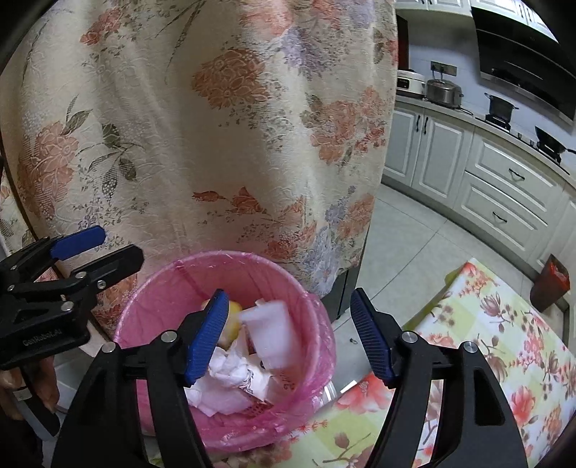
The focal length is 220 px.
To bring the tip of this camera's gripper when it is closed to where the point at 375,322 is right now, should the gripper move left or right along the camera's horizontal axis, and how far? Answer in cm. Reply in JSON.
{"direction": "right", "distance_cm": 3.5}

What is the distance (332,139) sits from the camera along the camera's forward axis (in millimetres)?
323

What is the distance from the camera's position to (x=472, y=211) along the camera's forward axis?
3.723 ft

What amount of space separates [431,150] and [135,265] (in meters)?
1.68

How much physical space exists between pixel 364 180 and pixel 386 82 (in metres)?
0.21

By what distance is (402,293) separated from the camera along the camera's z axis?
0.97m

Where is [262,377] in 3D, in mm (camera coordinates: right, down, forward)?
(-33, 174, 237)

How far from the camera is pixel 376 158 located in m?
0.42

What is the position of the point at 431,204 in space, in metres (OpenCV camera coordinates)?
(1.083, -0.253, 1.433)

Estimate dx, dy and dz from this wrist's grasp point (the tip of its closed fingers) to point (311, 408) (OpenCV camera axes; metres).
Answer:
(0.016, 0.098, 0.008)

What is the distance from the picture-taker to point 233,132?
21.5 centimetres

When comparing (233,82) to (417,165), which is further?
(417,165)

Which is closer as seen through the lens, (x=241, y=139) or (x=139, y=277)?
(x=241, y=139)

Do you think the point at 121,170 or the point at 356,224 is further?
the point at 356,224

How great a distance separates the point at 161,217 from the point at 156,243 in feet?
0.12

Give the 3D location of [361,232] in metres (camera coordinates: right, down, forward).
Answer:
(0.180, -0.013, 0.531)

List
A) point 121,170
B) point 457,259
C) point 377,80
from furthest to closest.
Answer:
point 457,259 > point 377,80 > point 121,170

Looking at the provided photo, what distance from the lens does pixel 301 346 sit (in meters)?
0.25

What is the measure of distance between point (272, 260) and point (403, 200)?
5.138 feet

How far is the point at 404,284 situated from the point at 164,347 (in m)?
1.15

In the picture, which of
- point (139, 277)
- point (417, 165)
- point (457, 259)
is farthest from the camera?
point (417, 165)

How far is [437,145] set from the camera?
1168 mm

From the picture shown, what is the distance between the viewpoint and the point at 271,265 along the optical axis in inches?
10.11

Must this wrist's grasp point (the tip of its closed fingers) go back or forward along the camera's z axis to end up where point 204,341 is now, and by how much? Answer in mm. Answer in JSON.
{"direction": "back", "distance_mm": 48}

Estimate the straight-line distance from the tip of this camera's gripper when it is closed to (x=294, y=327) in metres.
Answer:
0.15

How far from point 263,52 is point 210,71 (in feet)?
0.19

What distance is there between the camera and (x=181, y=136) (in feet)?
0.68
